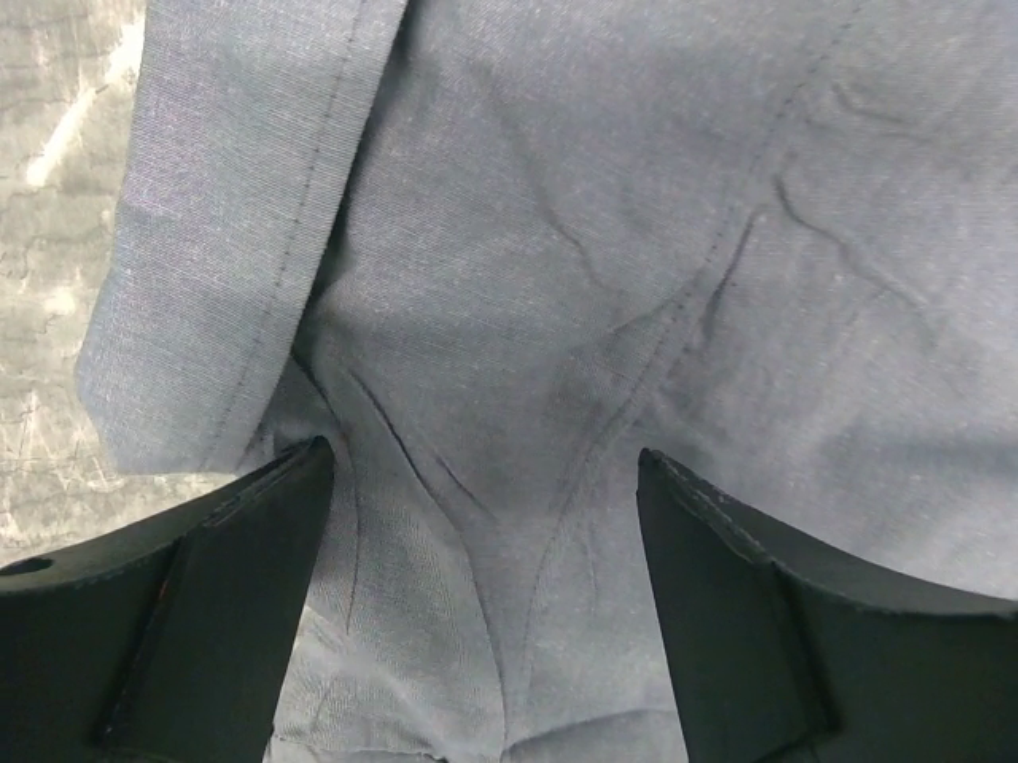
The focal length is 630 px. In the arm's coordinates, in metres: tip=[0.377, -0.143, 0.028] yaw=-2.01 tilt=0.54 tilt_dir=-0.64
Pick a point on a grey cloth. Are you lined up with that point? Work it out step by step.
Grey cloth: at (705, 231)
Spot straight below the gripper: (478, 438)
Offset right in the image ≈ 0.054 m
Offset up in the image ≈ 0.052 m
Image right, in the arm's axes = (cos(yaw), sin(yaw)) = (cos(-2.01), sin(-2.01)) = (-0.425, -0.905)
Image up, in the arm's axes = (-sin(yaw), cos(yaw)) = (0.905, -0.425)
Move = offset right · image right + offset up · image up = 0.054 · (-0.425, -0.905) + 0.052 · (0.905, -0.425) = (0.024, -0.071) m
Target = tip + move = (0.377, -0.143) + (0.024, -0.071) = (0.401, -0.214) m
Length of the move = √(0.024² + (-0.071)²) = 0.075 m
Lined up (within 0.02 m)? 0.075 ≥ 0.02, so no
